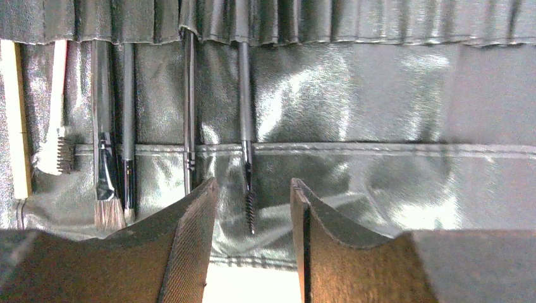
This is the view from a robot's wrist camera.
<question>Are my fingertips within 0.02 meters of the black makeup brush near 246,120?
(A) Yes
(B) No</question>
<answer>B</answer>
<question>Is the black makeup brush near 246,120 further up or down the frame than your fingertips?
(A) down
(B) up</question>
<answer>B</answer>
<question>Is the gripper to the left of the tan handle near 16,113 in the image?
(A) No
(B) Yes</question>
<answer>A</answer>
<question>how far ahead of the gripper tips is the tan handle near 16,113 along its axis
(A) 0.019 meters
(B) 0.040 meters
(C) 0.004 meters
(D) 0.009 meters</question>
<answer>B</answer>
